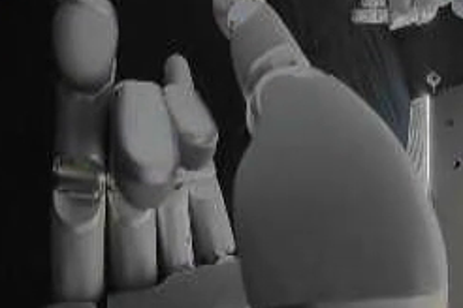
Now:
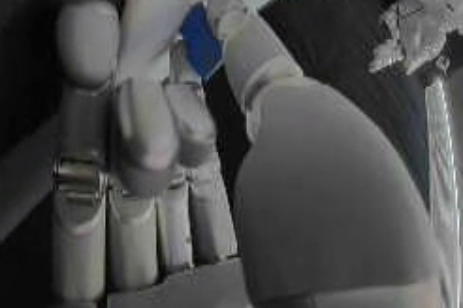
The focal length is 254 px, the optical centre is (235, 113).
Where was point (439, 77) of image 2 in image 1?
[426, 92]
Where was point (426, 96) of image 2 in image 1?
[411, 106]
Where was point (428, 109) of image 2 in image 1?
[411, 121]
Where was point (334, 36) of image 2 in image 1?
[327, 16]
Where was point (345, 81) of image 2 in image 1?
[331, 63]
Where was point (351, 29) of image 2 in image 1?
[346, 16]
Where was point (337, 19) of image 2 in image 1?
[333, 2]
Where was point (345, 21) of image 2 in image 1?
[341, 6]
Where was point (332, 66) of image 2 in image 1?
[320, 44]
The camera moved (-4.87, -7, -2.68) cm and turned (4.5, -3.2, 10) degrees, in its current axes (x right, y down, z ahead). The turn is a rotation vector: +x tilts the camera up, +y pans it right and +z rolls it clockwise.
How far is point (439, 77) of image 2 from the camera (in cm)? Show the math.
Match in image 1: (426, 92)
Lens distortion: too large to triangulate
Depth: about 240.3 cm
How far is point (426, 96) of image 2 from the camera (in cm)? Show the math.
Match in image 1: (411, 106)
Lens distortion: too large to triangulate
Depth: about 249.3 cm
